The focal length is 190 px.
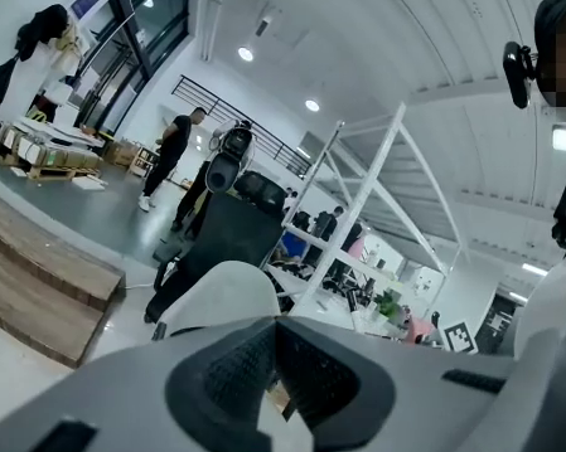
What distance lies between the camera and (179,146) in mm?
2288

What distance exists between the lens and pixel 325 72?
4.262 m

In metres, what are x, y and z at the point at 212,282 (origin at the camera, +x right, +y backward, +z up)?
(-0.236, -0.600, -0.193)

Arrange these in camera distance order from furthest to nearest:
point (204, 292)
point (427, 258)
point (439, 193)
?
point (427, 258)
point (439, 193)
point (204, 292)

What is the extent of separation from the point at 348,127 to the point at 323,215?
0.720 m

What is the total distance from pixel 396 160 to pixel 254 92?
661.0 cm

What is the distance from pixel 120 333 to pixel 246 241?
918 millimetres

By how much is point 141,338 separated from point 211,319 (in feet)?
2.180

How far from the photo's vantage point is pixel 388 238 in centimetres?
184.7

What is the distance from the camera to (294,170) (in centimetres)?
719.2

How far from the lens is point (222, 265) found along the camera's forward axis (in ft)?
2.099

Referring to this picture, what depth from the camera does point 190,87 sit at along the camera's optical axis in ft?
16.775

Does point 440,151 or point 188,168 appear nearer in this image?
point 440,151

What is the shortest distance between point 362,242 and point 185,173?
6.371 m

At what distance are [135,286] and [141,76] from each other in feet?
17.931

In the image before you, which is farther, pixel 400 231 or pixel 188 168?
pixel 188 168

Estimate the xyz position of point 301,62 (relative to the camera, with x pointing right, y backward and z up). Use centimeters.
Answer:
(58.0, -429.3, 456.3)

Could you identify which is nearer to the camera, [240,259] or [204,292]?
[204,292]

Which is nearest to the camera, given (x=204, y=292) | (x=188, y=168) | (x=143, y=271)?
(x=204, y=292)

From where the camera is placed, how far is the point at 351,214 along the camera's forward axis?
0.908 meters

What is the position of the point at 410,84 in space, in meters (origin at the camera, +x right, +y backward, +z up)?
(1.312, -1.462, 1.424)

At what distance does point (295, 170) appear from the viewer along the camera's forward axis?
7.220m

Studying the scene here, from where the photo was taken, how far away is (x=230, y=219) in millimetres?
1121
